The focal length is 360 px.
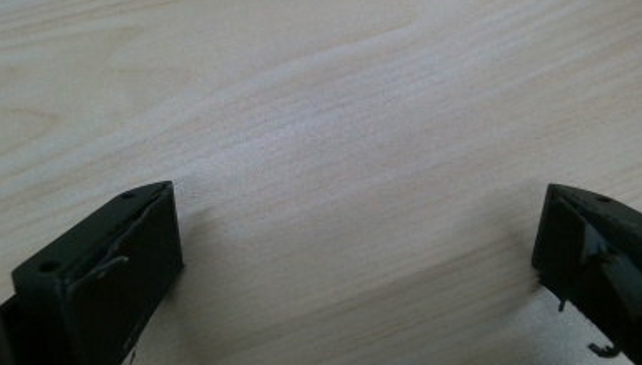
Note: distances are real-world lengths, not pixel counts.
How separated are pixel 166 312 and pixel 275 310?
2.8cm

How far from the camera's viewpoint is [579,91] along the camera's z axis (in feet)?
0.357

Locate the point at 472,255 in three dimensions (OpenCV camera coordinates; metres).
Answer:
(0.041, 0.019, 0.097)

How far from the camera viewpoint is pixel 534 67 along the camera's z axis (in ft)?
0.364

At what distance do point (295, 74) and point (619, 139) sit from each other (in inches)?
3.86

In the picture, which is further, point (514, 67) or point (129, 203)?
point (514, 67)

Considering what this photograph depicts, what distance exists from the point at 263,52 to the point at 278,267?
2.59 inches

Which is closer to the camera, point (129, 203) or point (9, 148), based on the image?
point (129, 203)

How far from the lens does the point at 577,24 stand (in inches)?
4.52

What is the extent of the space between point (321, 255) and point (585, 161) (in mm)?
80

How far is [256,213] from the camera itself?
3.96 inches

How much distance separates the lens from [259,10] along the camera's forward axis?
0.118 metres

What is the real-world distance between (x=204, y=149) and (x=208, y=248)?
0.093 feet

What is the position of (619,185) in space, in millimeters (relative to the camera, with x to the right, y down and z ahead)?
(85, 1, 101)

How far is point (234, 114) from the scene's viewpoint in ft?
0.355

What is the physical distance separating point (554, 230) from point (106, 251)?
3.53 inches

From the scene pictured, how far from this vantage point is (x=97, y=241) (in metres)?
0.062

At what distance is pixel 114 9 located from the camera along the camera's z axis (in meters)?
0.119

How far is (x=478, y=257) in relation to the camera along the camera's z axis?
0.097 meters

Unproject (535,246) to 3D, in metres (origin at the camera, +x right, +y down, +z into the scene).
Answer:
(0.056, 0.017, 0.094)
